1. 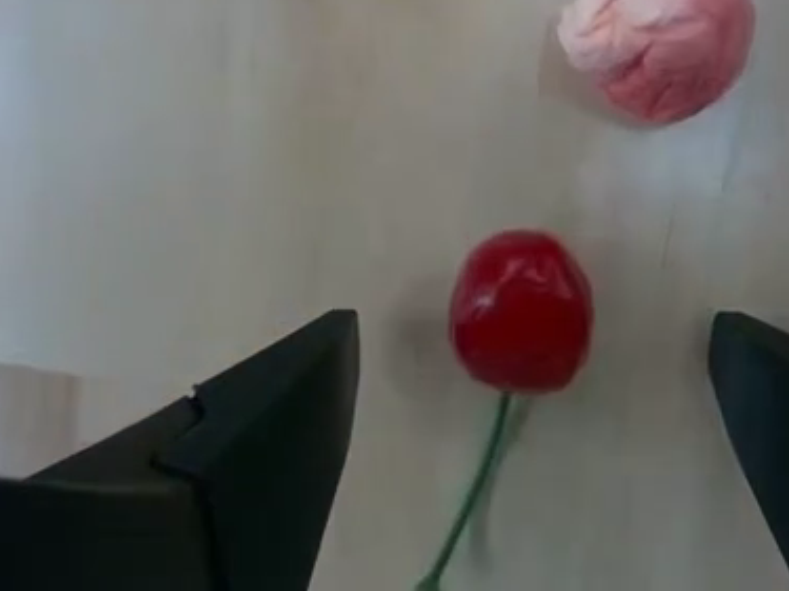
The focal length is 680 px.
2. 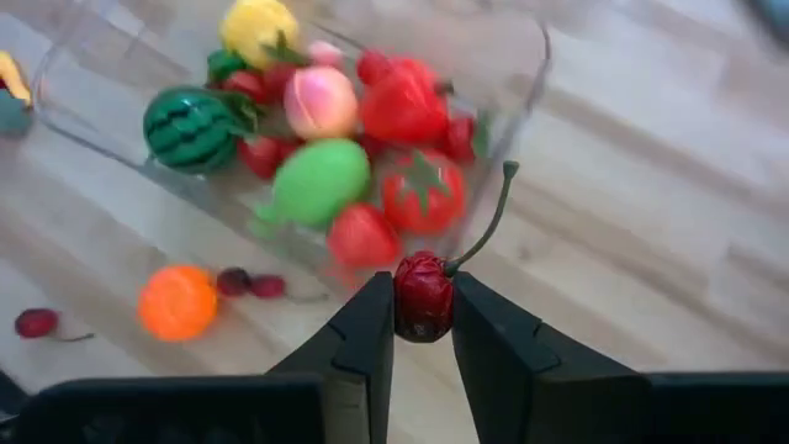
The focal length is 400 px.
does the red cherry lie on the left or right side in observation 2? left
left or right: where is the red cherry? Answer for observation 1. right
